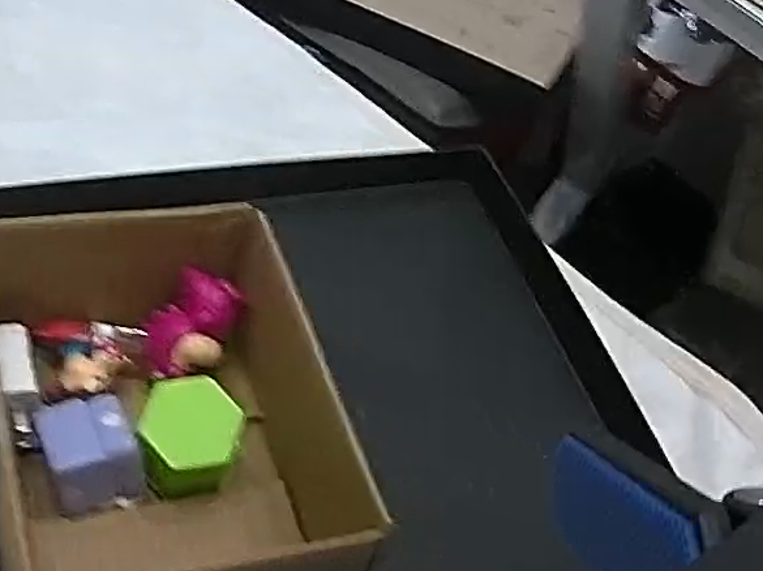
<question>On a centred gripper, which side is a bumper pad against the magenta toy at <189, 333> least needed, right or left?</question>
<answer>right</answer>
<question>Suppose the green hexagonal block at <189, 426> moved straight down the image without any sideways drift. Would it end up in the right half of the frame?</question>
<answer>no</answer>
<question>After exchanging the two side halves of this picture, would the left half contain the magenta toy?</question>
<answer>no</answer>
